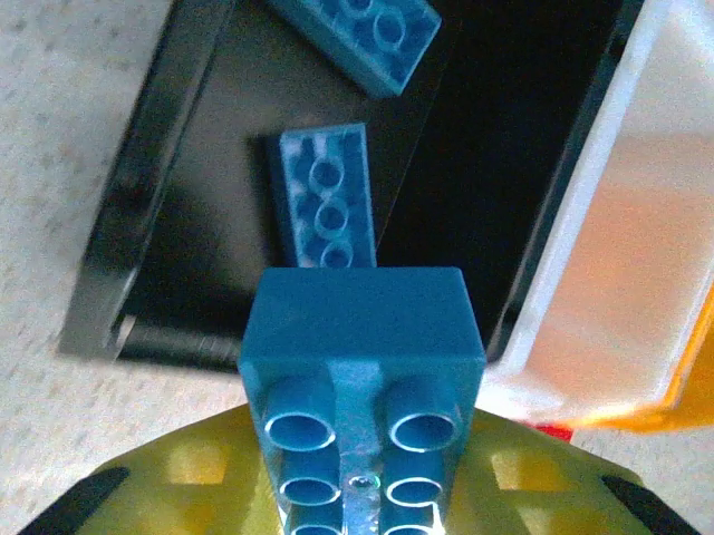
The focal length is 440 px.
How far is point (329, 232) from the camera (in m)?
0.162
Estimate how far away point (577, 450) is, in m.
0.069
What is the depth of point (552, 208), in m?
0.138
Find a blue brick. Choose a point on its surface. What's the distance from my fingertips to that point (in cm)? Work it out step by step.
Where the fingertips would meet: pixel (362, 426), depth ≈ 9.3 cm
Blue brick: pixel (363, 361), depth ≈ 5.9 cm
Ahead = object depth − fingertip depth = 5.9 − 9.3 = -3.4 cm
Right of the fingertips ≈ 0.0 cm
Down from the fingertips ≈ -2.1 cm
Distance = √(ahead² + right² + down²) = √((-3.4)² + 0.0² + (-2.1)²) = 4.0 cm
